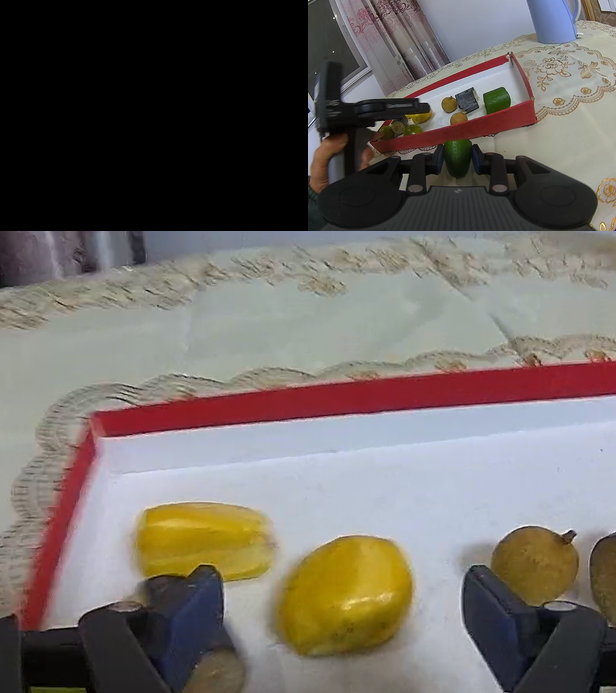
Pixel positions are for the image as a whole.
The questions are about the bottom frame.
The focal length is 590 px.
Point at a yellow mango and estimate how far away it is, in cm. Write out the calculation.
Location: (345, 596)
Edges: (276, 596), (413, 596)
Span in pixels = 413 - 276 = 137 px
Physical span ~ 4.4 cm
Distance = focal length * physical span / span in pixels = 590 * 4.4 / 137 = 18.9 cm
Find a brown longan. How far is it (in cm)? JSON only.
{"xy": [532, 561], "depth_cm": 18.9}
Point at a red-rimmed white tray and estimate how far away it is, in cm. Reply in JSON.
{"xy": [348, 393], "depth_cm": 26.6}
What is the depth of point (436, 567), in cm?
21.8
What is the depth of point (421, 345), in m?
0.368
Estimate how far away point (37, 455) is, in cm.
28.3
